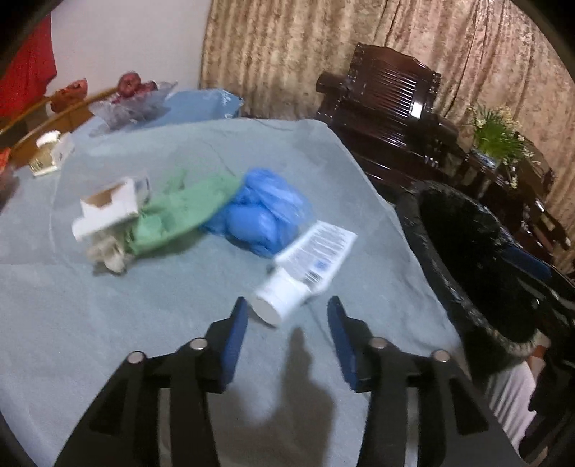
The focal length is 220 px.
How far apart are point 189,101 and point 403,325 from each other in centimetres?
81.6

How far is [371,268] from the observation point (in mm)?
202

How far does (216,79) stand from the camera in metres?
1.714

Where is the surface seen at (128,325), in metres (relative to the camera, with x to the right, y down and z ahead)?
(-0.124, 0.063, 0.130)

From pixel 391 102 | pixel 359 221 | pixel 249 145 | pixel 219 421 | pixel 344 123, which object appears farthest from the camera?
pixel 391 102

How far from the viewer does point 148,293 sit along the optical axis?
0.500ft

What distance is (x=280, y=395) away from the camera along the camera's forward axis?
4.78 inches

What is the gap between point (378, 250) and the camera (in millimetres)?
215

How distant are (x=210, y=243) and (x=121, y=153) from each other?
29.9cm

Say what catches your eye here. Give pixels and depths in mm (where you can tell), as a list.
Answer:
- crumpled tissue [108,253]: 139 mm
- crumpled blue plastic bag [266,212]: 187 mm
- green glove [180,212]: 179 mm
- grey-blue tablecloth [108,323]: 125 mm
- small open white box [108,205]: 124 mm
- white squeeze tube [306,266]

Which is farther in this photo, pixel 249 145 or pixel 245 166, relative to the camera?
pixel 249 145

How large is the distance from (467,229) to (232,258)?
1.469 feet

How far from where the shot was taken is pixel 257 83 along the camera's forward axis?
167.8 centimetres

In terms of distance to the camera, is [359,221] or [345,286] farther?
[359,221]

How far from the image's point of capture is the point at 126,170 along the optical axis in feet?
0.860

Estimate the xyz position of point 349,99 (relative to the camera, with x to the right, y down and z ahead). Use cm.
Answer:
(46.0, -108.9, 134.4)

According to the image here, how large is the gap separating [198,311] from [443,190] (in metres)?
0.420

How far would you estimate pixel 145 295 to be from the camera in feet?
0.492
